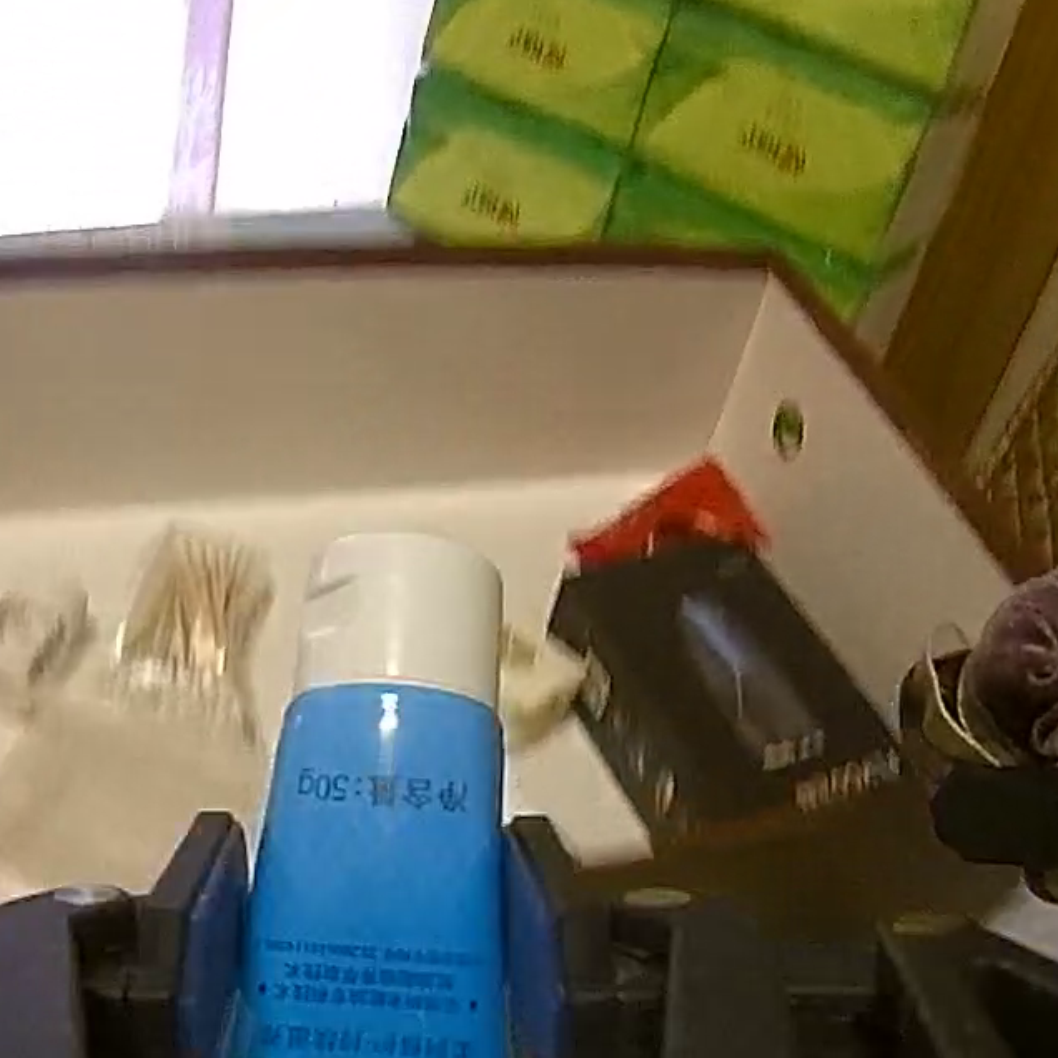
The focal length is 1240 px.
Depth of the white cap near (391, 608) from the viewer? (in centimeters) The depth is 15.8 centimeters.
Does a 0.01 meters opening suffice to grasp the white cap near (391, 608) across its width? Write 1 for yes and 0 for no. 0
